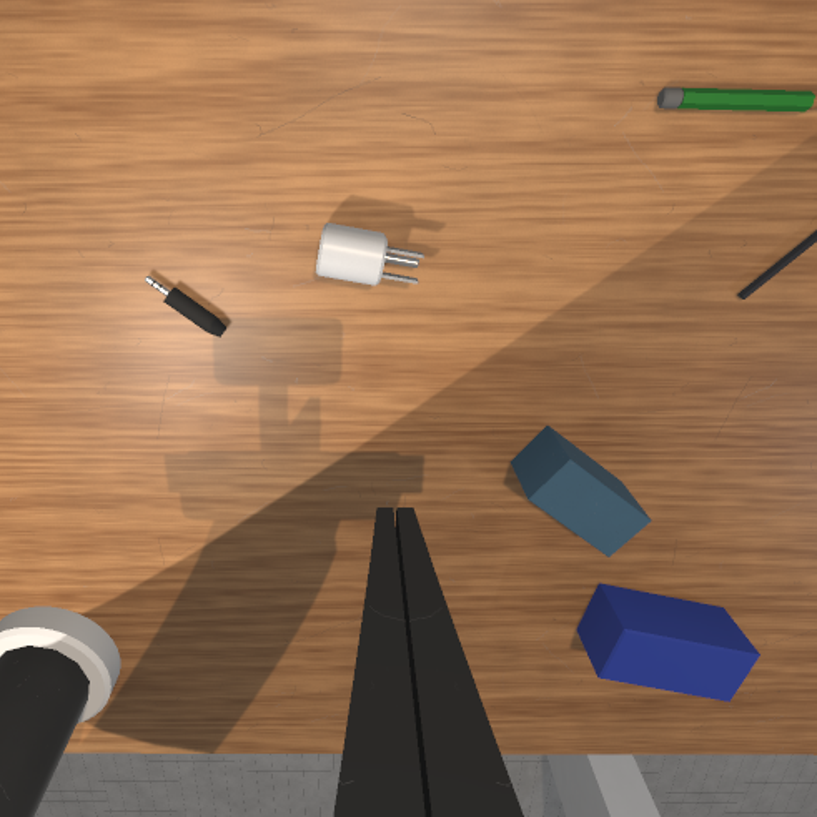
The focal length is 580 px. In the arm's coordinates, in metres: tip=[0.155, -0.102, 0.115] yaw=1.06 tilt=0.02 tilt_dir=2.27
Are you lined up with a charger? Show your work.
Charger: at (360, 255)
Spot straight below the gripper: (366, 267)
Offset right in the image ≈ -0.002 m
Offset up in the image ≈ 0.006 m
Image right, in the arm's axes = (cos(yaw), sin(yaw)) = (cos(1.06), sin(1.06)) = (0.489, 0.872)
Image up, in the arm's axes = (-sin(yaw), cos(yaw)) = (-0.872, 0.489)
Move = offset right × image right + offset up × image up = -0.002 × (0.489, 0.872) + 0.006 × (-0.872, 0.489) = (-0.006, 0.001) m
Target = tip + move = (0.155, -0.102) + (-0.006, 0.001) = (0.149, -0.101) m
Length of the move = √((-0.006)² + 0.001²) = 0.006 m
Lined up (within 0.02 m)? 0.006 < 0.02, so yes
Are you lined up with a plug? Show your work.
Plug: at (190, 308)
Spot straight below the gripper: (366, 267)
Offset right in the image ≈ -0.090 m
Offset up in the image ≈ -0.026 m
Image right, in the arm's axes = (cos(yaw), sin(yaw)) = (cos(1.06), sin(1.06)) = (0.489, 0.872)
Image up, in the arm's axes = (-sin(yaw), cos(yaw)) = (-0.872, 0.489)
Move = offset right × image right + offset up × image up = -0.090 × (0.489, 0.872) + (-0.026) × (-0.872, 0.489) = (-0.021, -0.091) m
Target = tip + move = (0.155, -0.102) + (-0.021, -0.091) = (0.134, -0.193) m
Length of the move = √((-0.021)² + (-0.091)²) = 0.093 m
Lined up (within 0.02 m)? 0.093 ≥ 0.02, so no
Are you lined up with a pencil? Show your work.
Pencil: at (736, 99)
Spot straight below the gripper: (366, 267)
Offset right in the image ≈ 0.169 m
Offset up in the image ≈ 0.073 m
Image right, in the arm's axes = (cos(yaw), sin(yaw)) = (cos(1.06), sin(1.06)) = (0.489, 0.872)
Image up, in the arm's axes = (-sin(yaw), cos(yaw)) = (-0.872, 0.489)
Move = offset right × image right + offset up × image up = 0.169 × (0.489, 0.872) + 0.073 × (-0.872, 0.489) = (0.019, 0.183) m
Target = tip + move = (0.155, -0.102) + (0.019, 0.183) = (0.174, 0.081) m
Length of the move = √(0.019² + 0.183²) = 0.184 m
Lined up (within 0.02 m)? 0.184 ≥ 0.02, so no
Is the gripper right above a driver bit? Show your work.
Driver bit: at (779, 267)
Spot straight below the gripper: (366, 267)
Offset right in the image ≈ 0.213 m
Offset up in the image ≈ -0.006 m
Image right, in the arm's axes = (cos(yaw), sin(yaw)) = (cos(1.06), sin(1.06)) = (0.489, 0.872)
Image up, in the arm's axes = (-sin(yaw), cos(yaw)) = (-0.872, 0.489)
Move = offset right × image right + offset up × image up = 0.213 × (0.489, 0.872) + (-0.006) × (-0.872, 0.489) = (0.109, 0.183) m
Target = tip + move = (0.155, -0.102) + (0.109, 0.183) = (0.264, 0.081) m
Length of the move = √(0.109² + 0.183²) = 0.213 m
Lined up (within 0.02 m)? 0.213 ≥ 0.02, so no
